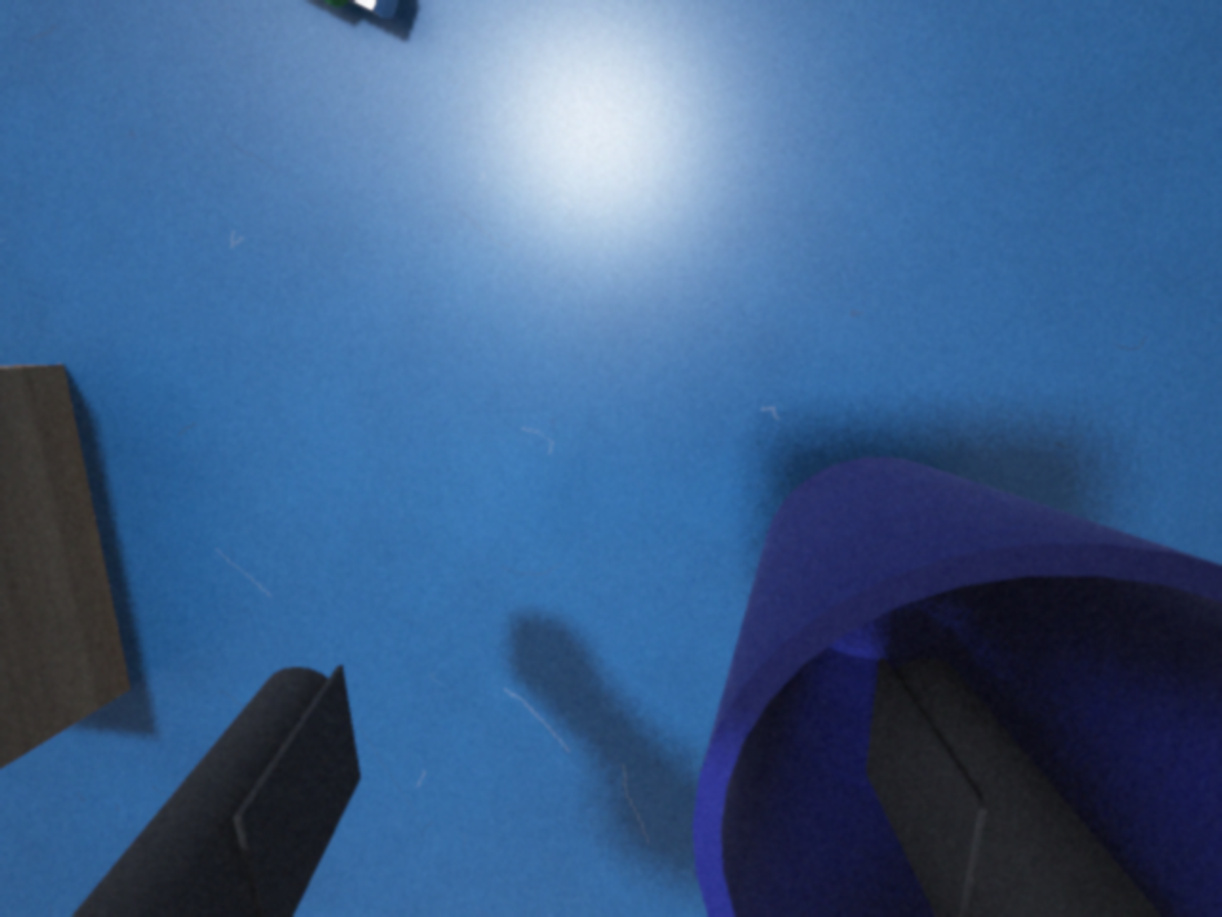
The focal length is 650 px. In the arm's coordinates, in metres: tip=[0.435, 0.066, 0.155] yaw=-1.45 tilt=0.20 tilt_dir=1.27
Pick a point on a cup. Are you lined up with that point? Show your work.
Cup: at (1024, 648)
Spot straight below the gripper: (656, 575)
Error right in the picture: about 0.071 m
Error up in the picture: about -0.001 m
Picture right, in the arm's axes = (cos(yaw), sin(yaw)) = (cos(-1.45), sin(-1.45)) = (0.121, -0.993)
Picture up, in the arm's axes = (-sin(yaw), cos(yaw)) = (0.993, 0.121)
Move = error right * picture right + error up * picture up = 0.071 * (0.121, -0.993) + (-0.001) * (0.993, 0.121) = (0.008, -0.071) m
Goal = tip + move = (0.435, 0.066) + (0.008, -0.071) = (0.443, -0.005) m
Length of the move = sqrt(0.008^2 + (-0.071)^2) = 0.071 m
Lined up (within 0.02 m)? 0.071 >= 0.02, so no
